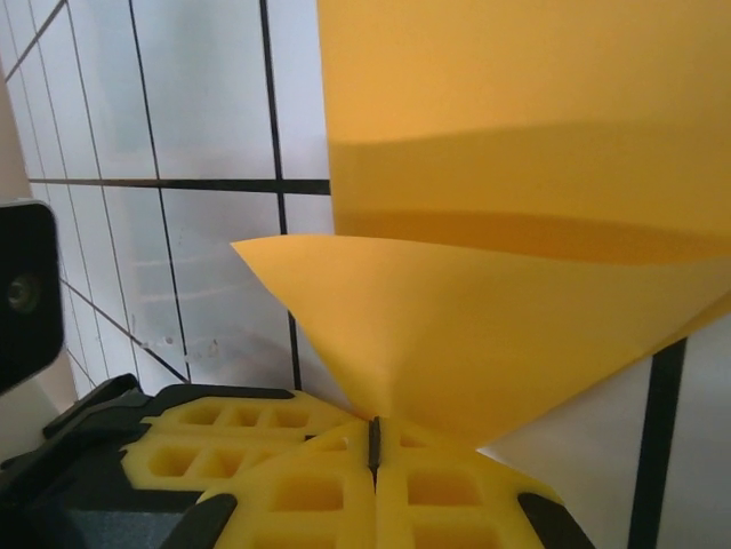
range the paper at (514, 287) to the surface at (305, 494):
4.9 cm
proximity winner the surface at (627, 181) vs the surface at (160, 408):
the surface at (627, 181)
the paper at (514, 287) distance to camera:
7.7 cm
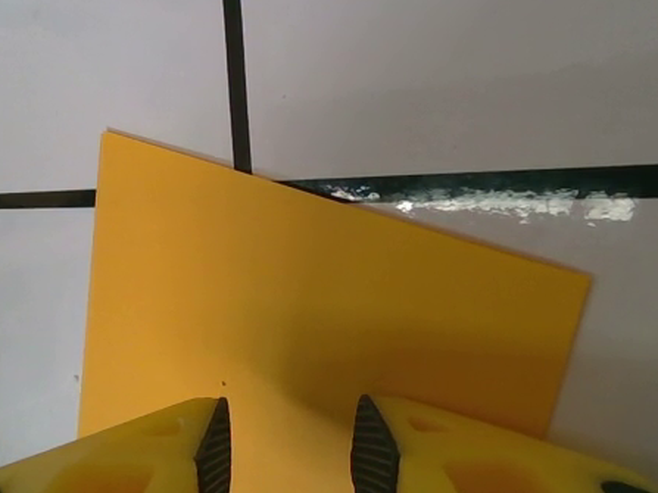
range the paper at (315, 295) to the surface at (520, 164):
3.8 cm
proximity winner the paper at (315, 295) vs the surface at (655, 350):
the surface at (655, 350)
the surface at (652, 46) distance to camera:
6.8 cm
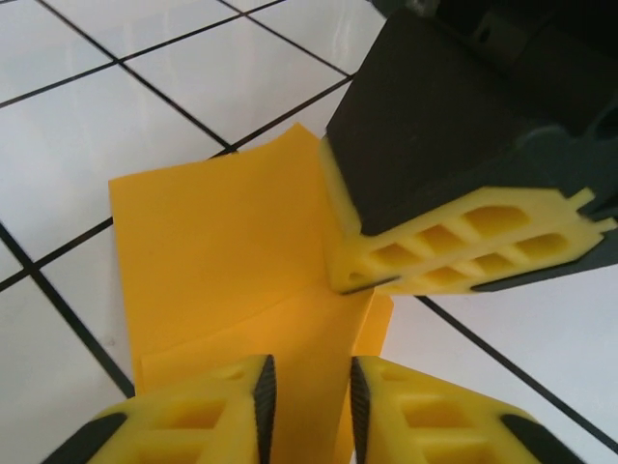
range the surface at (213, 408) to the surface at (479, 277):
6.8 cm
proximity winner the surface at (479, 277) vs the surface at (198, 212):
the surface at (479, 277)
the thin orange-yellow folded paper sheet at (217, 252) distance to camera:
15.4 cm
